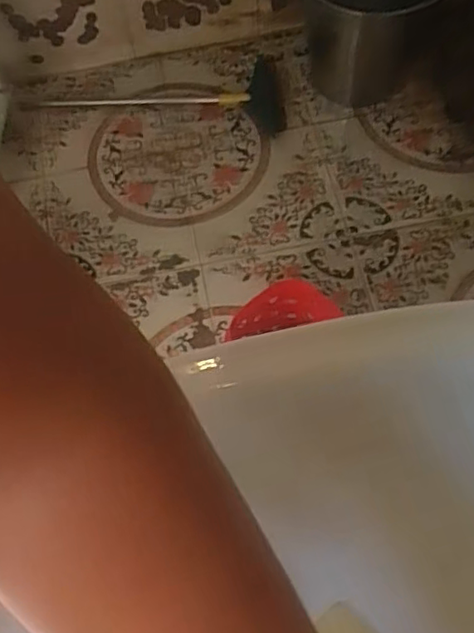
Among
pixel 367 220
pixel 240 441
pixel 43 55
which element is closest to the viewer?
pixel 240 441

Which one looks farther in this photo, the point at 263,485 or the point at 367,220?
the point at 367,220

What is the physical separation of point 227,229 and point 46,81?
59.3 centimetres

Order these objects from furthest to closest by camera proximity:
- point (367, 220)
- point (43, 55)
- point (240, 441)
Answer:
point (43, 55) → point (367, 220) → point (240, 441)

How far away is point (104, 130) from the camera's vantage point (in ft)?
4.575

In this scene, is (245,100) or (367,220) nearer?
(367,220)

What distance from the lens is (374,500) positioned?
41.8 cm

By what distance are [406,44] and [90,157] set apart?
29.16 inches

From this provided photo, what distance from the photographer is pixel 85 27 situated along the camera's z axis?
4.485 feet

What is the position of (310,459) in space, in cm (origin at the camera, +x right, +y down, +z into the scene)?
(4.9, 9.5, 41.6)

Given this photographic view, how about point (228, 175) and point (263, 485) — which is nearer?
point (263, 485)

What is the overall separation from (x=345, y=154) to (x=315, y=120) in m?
0.112

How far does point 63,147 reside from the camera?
1.367m

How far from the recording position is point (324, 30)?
1299mm

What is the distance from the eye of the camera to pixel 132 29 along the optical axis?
1406 mm

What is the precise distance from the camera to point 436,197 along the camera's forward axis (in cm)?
127.3

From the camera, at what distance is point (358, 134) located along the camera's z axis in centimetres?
138.6

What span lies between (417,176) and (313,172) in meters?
0.211

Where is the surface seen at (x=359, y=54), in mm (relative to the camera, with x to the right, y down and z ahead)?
(264, -565, 1371)

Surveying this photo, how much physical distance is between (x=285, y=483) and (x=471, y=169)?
1.103 m

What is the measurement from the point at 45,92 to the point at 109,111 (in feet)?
0.510

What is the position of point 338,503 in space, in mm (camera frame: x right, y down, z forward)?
(68, 126, 422)

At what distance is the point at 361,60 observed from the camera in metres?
1.379
